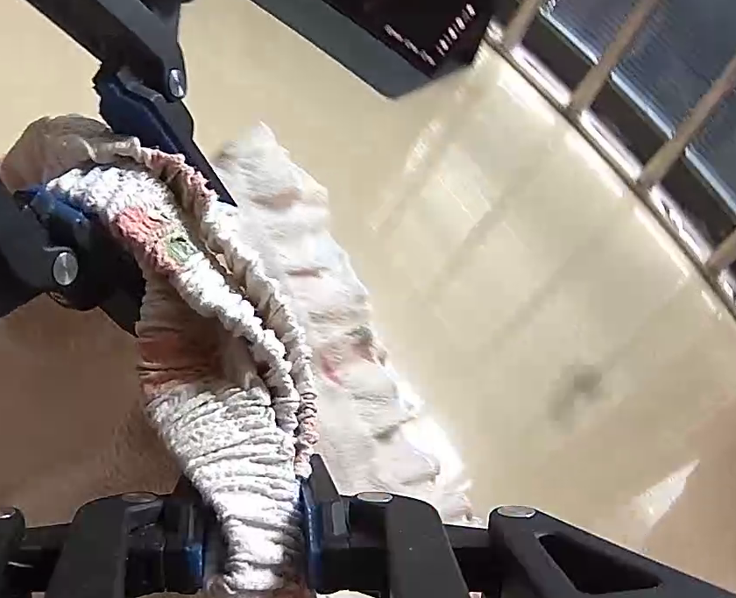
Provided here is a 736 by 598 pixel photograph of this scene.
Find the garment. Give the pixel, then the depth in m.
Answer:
(229, 348), 0.115 m

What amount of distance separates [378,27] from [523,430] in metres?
0.45

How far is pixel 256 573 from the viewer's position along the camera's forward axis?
9.8cm

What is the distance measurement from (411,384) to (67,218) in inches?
11.61

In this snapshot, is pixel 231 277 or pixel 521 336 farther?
pixel 521 336

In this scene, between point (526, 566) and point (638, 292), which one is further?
point (638, 292)

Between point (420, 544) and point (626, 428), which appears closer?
point (420, 544)

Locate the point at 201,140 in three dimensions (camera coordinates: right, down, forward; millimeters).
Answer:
(-117, -113, 447)

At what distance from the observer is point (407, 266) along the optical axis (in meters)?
0.46

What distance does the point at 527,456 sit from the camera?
15.90 inches

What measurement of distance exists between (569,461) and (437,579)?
378mm

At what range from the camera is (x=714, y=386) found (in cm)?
56.3

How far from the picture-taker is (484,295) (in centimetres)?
48.0

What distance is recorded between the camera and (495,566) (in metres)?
0.09

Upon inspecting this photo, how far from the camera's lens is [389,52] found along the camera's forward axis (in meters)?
0.65

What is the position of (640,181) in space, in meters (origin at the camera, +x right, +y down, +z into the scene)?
(0.320, -0.135, 0.709)

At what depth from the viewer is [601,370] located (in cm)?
49.4

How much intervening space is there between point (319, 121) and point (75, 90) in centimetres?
19.6
